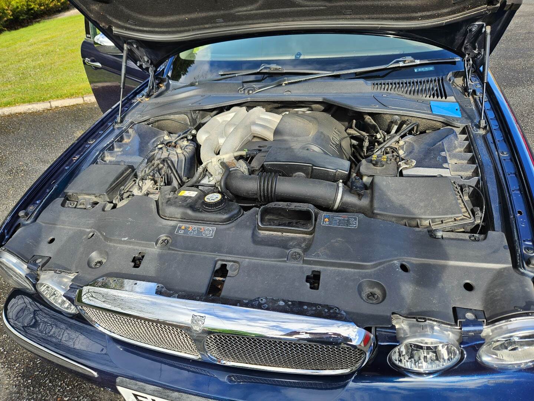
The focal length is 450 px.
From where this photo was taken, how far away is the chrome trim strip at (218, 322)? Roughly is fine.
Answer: roughly 101 cm
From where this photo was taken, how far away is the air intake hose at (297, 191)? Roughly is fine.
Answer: roughly 126 cm
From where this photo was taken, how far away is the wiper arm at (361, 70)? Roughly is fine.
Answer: roughly 171 cm
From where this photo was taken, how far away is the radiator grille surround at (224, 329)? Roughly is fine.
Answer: roughly 101 cm
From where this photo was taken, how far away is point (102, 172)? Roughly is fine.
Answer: roughly 145 cm
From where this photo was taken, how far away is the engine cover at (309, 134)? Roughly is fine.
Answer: roughly 155 cm
